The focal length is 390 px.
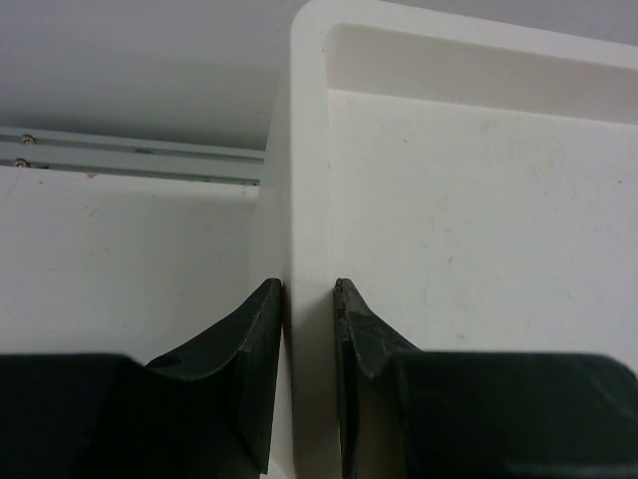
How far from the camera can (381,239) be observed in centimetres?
17.6

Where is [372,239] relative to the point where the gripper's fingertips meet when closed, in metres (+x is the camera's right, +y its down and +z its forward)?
(0.029, -0.019, 0.026)

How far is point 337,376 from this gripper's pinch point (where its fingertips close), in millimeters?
40

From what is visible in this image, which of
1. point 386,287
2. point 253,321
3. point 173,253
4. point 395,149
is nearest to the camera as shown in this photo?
point 253,321

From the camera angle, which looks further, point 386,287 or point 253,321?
point 386,287

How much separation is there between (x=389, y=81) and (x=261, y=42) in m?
0.202

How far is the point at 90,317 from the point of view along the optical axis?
0.351 metres

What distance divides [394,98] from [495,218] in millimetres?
81

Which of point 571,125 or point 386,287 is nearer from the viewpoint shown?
point 386,287

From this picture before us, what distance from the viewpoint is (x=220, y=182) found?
0.432 meters

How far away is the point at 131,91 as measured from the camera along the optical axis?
1.268 ft

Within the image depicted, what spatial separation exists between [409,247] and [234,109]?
313 millimetres

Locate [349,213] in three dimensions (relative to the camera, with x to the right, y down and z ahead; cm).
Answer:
(1.3, -1.4, 17.7)

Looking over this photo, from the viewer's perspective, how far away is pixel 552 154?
21.4 cm

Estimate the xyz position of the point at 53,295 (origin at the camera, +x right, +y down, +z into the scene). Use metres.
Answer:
(-0.245, 0.046, 0.352)

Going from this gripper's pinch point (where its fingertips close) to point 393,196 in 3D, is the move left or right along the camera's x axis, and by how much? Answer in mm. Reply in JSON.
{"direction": "right", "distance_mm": 40}

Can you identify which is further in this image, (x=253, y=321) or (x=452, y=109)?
(x=452, y=109)

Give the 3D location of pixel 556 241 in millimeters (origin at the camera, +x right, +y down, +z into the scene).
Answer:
(120, -2, 197)

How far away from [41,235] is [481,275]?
389mm

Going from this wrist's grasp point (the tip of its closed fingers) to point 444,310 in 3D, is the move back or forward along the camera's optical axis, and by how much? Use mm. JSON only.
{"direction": "forward", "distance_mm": 22}

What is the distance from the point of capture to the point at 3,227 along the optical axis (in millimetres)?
362

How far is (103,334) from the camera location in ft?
1.147

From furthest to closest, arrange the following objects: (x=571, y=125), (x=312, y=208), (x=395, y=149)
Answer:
(x=571, y=125) → (x=395, y=149) → (x=312, y=208)

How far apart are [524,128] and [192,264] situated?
1.002ft

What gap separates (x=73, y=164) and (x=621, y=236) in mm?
471

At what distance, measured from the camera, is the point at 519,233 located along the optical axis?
0.193 m

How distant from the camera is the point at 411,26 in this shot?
0.173m
